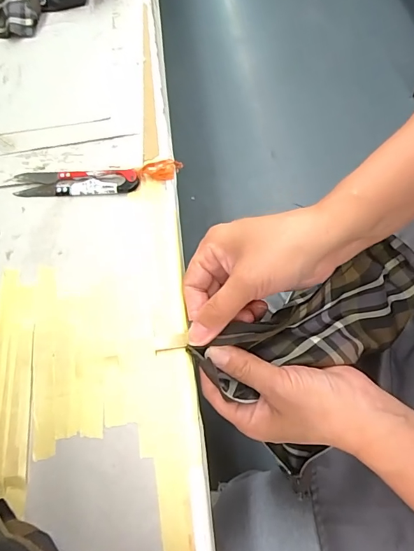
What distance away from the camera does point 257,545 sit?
405 mm

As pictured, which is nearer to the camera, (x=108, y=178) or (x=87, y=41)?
(x=108, y=178)

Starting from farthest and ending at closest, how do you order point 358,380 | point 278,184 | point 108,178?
point 278,184, point 108,178, point 358,380

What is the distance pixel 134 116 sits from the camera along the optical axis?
1.155ft

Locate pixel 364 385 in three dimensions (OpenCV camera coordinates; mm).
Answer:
(105, 74, 257)

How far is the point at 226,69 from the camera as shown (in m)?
1.584

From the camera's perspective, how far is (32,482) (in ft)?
0.747

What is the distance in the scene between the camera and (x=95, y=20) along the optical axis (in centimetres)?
41.6

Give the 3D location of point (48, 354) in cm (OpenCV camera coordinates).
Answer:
(-10.7, 5.3, 25.9)

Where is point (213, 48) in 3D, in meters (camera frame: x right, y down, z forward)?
(0.025, -0.926, 1.568)

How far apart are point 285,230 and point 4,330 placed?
0.204 metres

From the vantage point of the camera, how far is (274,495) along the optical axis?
0.422 m

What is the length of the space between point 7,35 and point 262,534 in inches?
23.55

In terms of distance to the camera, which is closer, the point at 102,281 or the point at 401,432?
the point at 401,432

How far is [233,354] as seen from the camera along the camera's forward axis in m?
0.263

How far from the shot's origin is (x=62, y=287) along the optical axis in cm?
27.8

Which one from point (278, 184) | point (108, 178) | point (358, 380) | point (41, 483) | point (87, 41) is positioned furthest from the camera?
point (278, 184)

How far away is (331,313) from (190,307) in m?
0.119

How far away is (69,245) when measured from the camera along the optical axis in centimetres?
29.8

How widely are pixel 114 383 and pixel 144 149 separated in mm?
201

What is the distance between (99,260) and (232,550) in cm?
35.1

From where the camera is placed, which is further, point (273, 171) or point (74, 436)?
point (273, 171)

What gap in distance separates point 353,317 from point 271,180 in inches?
51.49
